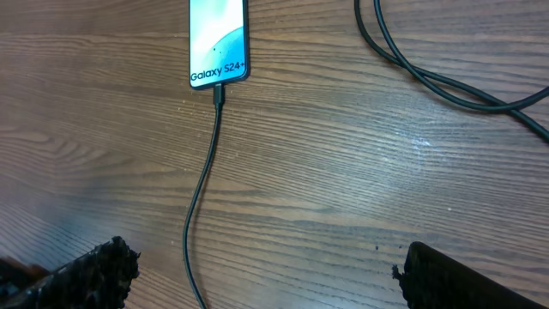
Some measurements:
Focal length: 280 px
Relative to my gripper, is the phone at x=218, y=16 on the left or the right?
Left

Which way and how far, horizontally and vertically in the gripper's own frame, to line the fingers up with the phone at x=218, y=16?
Left by 63 millimeters, then up by 81 millimeters

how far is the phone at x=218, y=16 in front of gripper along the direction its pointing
276 millimeters

